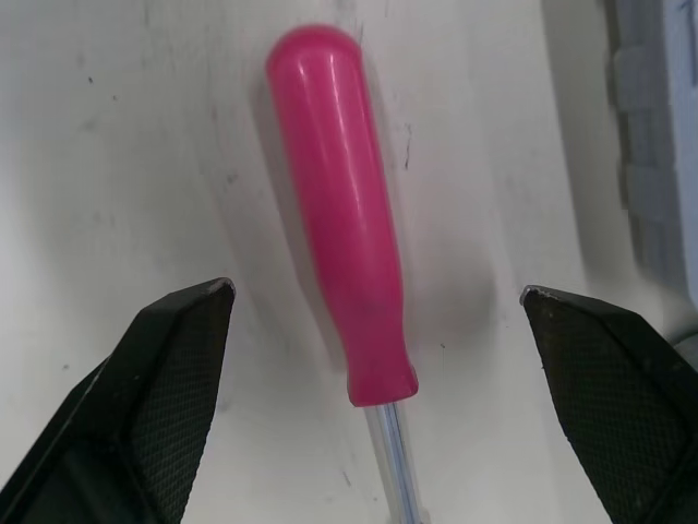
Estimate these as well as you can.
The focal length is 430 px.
[request] Is distance camera to the pink screwdriver near 344,219 smaller than 6 centimetres?
[reply] nope
[request] Measure the straight-line distance from the spot at pixel 225,126 to the pink screwdriver near 344,219. (in centimeters) No need to be exact. Spell it out.
[reply] three centimetres
[request] Checking: how far is the spot at pixel 407,367 from my camera right now in centimeters? No need to be exact. Spell it out.
[reply] ten centimetres
[request] Need to know the nearer one: the spot at pixel 96,372 or the spot at pixel 225,126.
[reply] the spot at pixel 96,372
